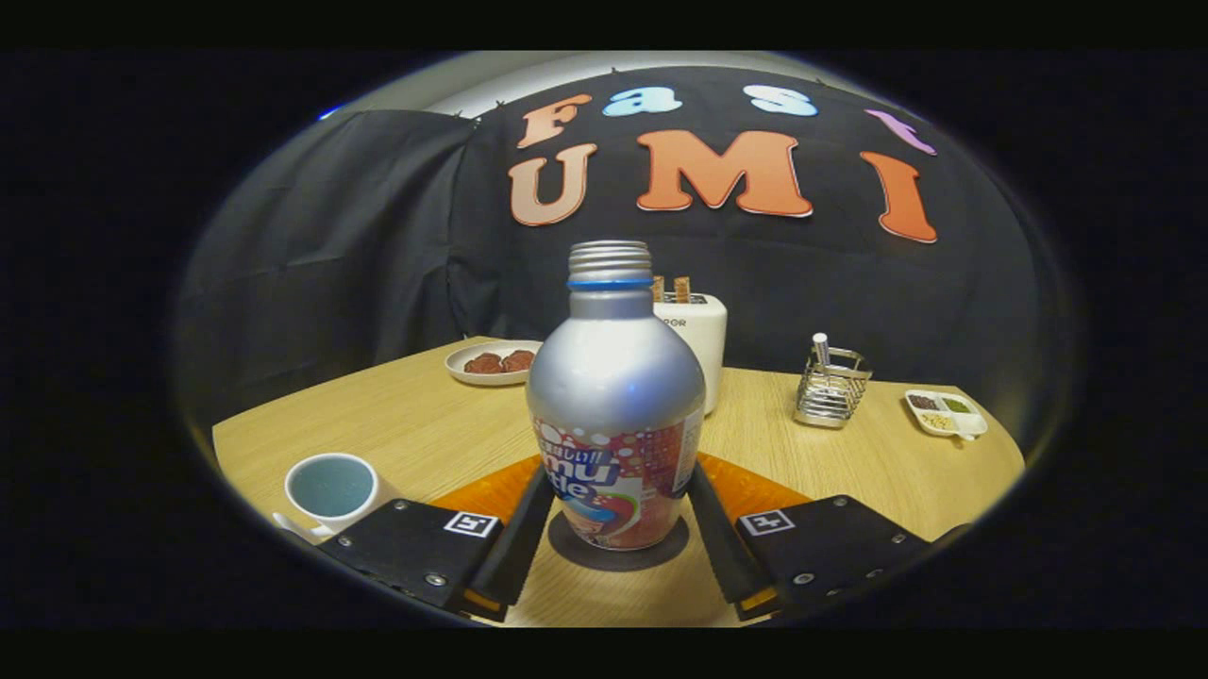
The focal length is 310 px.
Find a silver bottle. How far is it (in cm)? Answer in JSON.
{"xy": [615, 415], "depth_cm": 9.1}
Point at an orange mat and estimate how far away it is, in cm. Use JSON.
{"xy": [755, 490], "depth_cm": 10.0}
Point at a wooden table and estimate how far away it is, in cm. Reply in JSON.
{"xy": [415, 424], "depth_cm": 33.2}
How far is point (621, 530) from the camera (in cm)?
11.4
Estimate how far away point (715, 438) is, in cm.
32.2
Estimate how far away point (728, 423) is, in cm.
35.0
